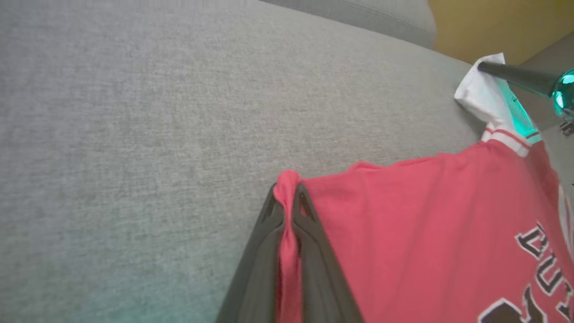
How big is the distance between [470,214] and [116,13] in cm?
26.4

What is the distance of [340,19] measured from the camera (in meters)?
0.382

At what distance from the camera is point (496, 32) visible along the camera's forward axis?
0.495 metres

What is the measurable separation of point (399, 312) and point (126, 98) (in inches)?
6.56

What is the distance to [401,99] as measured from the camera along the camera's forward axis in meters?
0.200

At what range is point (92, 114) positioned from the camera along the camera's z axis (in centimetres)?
9.2

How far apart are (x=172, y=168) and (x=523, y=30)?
830 mm

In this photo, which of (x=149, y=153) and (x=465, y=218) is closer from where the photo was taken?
(x=149, y=153)

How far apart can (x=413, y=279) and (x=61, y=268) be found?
0.152 metres

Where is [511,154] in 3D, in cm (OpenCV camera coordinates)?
(23.1, -1.8, 21.5)

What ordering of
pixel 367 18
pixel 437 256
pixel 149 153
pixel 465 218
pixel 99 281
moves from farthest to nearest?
pixel 367 18 → pixel 465 218 → pixel 437 256 → pixel 149 153 → pixel 99 281

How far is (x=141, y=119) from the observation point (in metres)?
0.100

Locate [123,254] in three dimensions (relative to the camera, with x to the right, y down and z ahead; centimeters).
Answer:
(-5.9, 3.0, 7.7)

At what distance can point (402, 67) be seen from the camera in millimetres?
238

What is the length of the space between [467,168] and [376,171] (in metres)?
0.098

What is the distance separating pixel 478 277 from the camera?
0.447 feet

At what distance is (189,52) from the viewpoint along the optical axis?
128 millimetres

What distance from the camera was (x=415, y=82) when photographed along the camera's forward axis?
23.0 centimetres

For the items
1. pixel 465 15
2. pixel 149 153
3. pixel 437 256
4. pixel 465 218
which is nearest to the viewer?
pixel 149 153

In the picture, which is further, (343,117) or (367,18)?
(367,18)

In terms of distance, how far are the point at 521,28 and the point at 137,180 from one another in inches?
32.65

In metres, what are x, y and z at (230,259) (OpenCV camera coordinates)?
(-0.023, 0.037, 0.090)

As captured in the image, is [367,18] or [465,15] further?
[465,15]
